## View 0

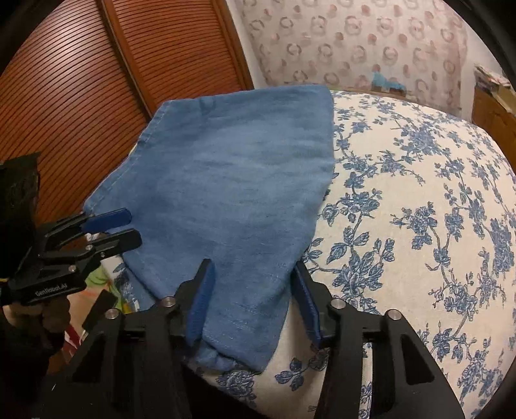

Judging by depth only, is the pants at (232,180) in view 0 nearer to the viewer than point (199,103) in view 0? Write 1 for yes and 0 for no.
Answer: 1
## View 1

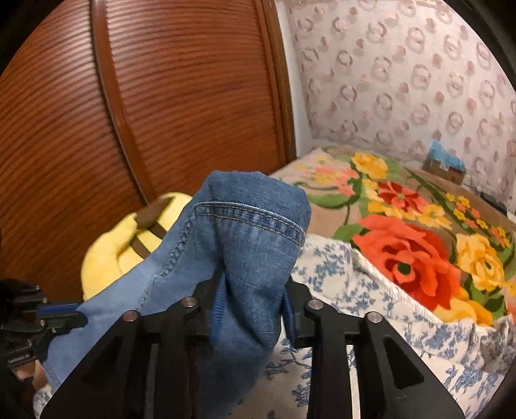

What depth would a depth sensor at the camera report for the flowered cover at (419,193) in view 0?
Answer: 133 mm.
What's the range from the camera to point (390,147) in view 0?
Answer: 182 mm.
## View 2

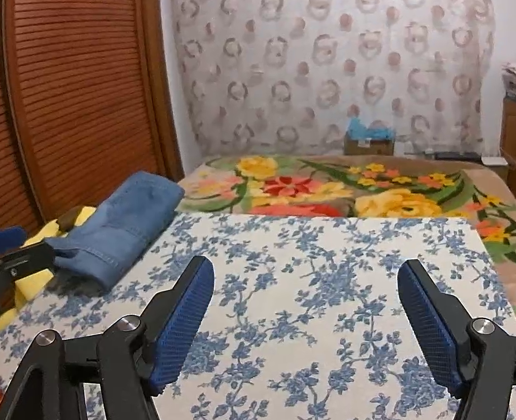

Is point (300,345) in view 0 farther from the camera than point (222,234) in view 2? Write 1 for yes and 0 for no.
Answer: 0
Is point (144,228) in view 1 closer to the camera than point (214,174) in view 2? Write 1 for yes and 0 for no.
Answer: 1
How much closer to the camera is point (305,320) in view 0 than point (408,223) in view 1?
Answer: 469 mm.
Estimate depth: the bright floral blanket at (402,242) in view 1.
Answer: 495 mm.
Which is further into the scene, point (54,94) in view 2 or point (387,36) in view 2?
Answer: Point (387,36) in view 2.
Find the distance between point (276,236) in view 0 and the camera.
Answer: 124 mm.
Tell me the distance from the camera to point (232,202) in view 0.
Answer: 151 mm.
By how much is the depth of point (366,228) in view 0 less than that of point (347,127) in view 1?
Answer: 1408 mm.
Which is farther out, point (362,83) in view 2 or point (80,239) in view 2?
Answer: Point (362,83) in view 2.
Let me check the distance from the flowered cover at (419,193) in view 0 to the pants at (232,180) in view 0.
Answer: 172 mm.
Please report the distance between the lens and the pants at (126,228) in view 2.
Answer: 490 mm.
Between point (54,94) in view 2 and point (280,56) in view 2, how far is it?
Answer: 1569 mm.
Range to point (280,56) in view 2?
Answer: 1980 mm.
